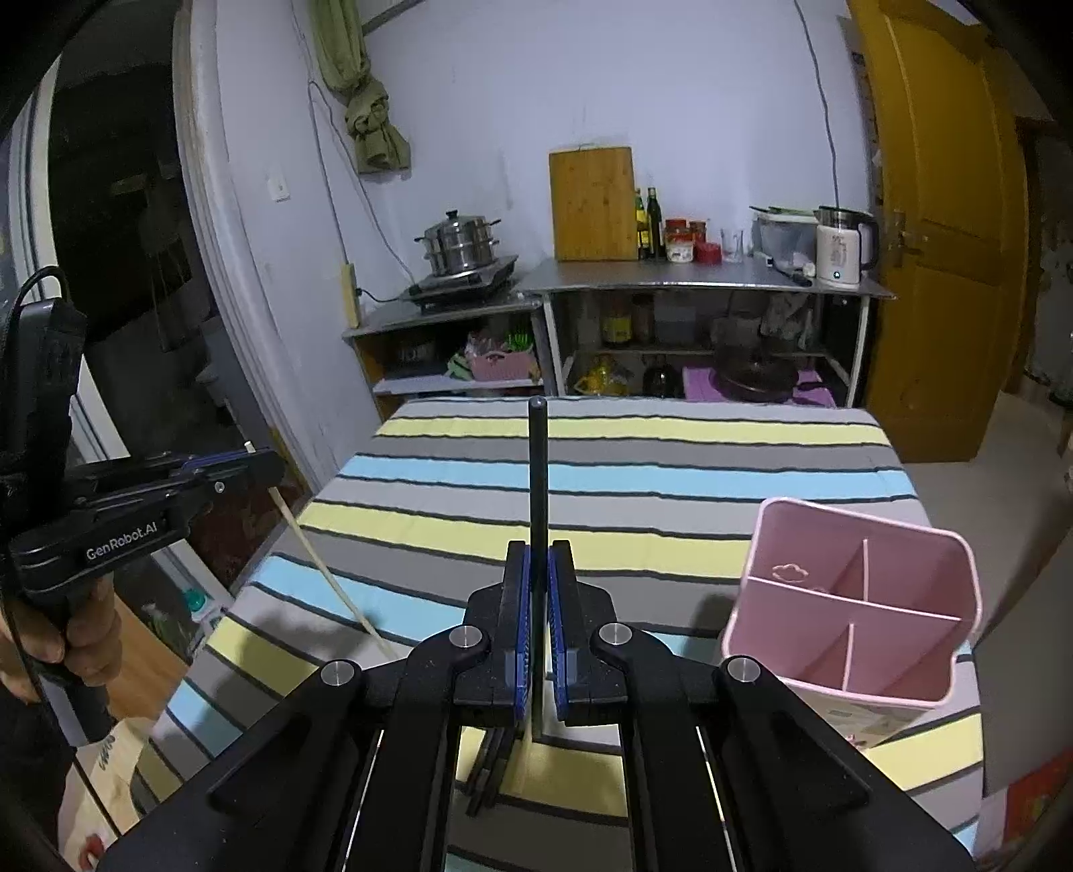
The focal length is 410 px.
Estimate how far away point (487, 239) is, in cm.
128.0
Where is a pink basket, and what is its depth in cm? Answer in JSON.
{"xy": [497, 364], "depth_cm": 130.8}
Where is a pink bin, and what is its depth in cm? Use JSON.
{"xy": [862, 610], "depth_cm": 15.0}
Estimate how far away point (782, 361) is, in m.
1.204
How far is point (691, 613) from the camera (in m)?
0.298
